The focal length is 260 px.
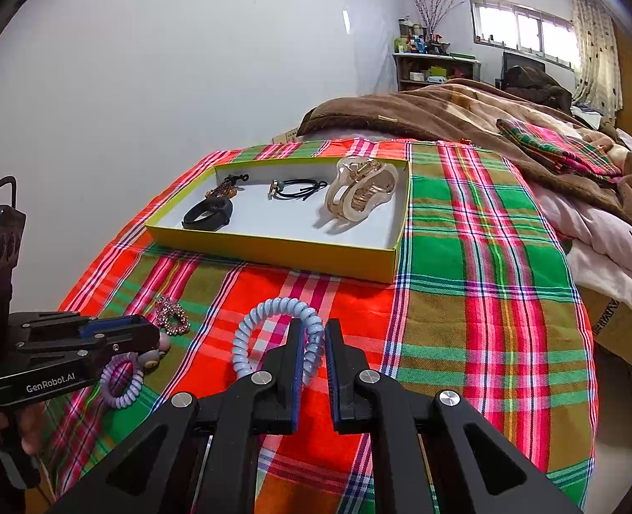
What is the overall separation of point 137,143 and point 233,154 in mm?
551

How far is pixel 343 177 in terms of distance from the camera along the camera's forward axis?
228 mm

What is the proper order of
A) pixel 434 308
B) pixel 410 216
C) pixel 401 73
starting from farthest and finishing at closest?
pixel 401 73
pixel 410 216
pixel 434 308

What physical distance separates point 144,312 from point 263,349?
135mm

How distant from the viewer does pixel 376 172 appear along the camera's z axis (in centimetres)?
21.5

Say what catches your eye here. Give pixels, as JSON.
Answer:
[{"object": "pale blue coil tie", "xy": [272, 317]}]

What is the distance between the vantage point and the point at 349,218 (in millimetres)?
228

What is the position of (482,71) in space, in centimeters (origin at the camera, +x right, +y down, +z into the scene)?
(141.0, -157.3, 141.0)

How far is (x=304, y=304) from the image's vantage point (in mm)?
131

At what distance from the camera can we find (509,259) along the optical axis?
0.563 ft

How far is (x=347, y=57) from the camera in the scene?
1.297 meters

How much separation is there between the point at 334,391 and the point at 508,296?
0.156 metres

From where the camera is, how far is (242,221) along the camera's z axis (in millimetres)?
275

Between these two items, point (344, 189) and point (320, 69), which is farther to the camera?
point (320, 69)

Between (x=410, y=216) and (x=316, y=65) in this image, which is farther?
(x=316, y=65)

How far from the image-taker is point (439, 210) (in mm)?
234

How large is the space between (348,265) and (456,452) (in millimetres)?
146

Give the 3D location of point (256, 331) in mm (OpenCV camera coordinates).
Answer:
(-41, 52, 172)
